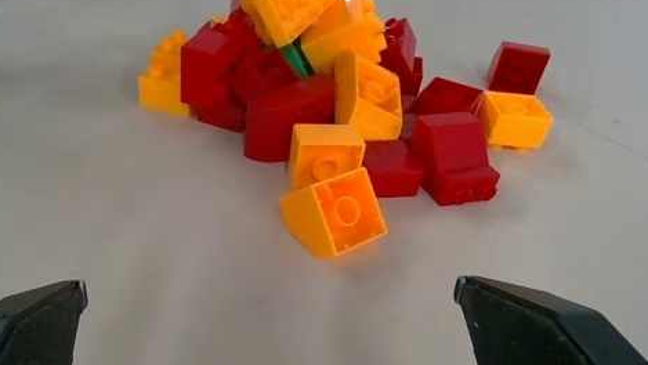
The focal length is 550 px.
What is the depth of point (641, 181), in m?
0.288
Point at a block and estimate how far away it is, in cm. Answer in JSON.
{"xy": [335, 217], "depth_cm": 22.7}
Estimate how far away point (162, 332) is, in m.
0.202
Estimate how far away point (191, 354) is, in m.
0.196
